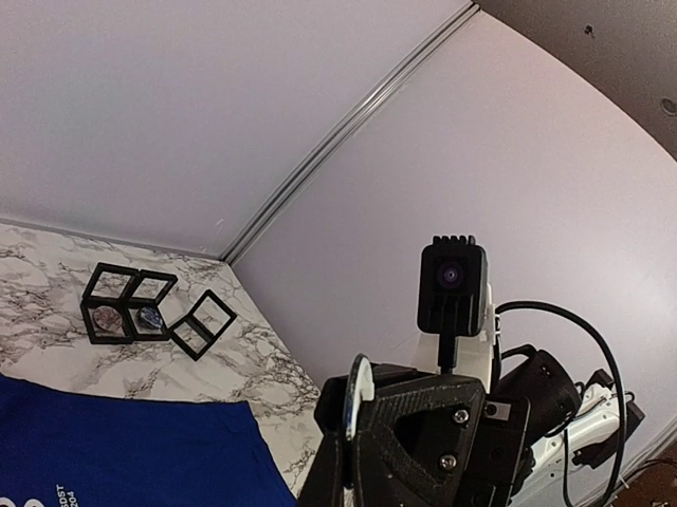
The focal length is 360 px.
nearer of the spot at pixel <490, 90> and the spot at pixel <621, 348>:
the spot at pixel <621, 348>
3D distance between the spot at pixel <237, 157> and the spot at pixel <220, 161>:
4 cm
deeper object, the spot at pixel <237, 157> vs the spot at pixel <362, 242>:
the spot at pixel <362, 242>
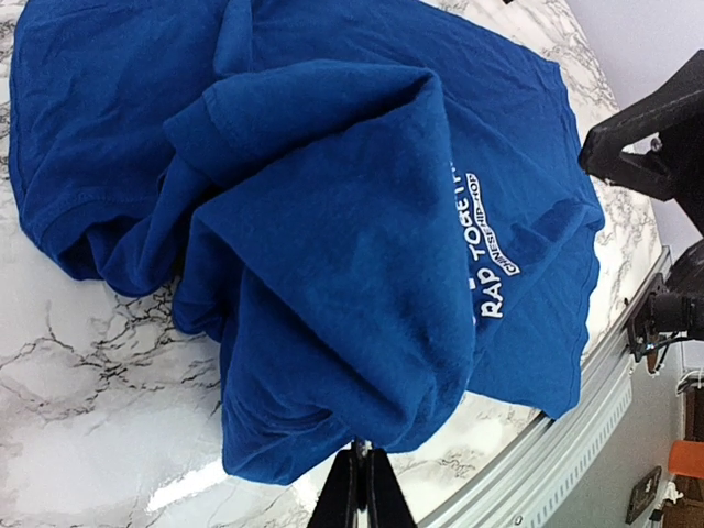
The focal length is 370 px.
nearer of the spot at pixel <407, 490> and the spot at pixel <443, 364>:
the spot at pixel <443, 364>
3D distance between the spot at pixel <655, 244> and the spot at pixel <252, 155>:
70 cm
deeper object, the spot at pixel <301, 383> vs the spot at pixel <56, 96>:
the spot at pixel <56, 96>
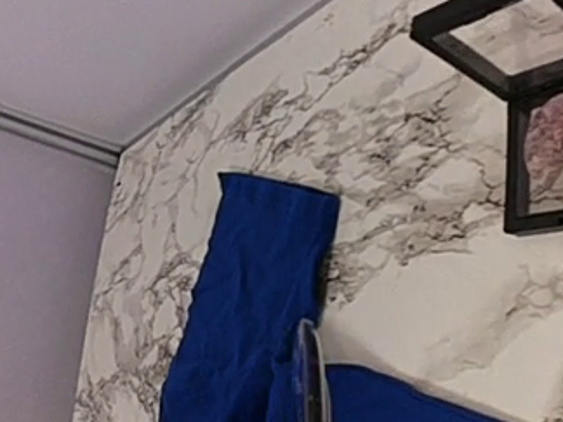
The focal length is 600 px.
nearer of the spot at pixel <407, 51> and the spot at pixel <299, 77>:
the spot at pixel <407, 51>
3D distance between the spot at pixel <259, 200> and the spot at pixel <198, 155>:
16 cm
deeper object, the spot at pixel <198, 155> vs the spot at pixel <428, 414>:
the spot at pixel <198, 155>
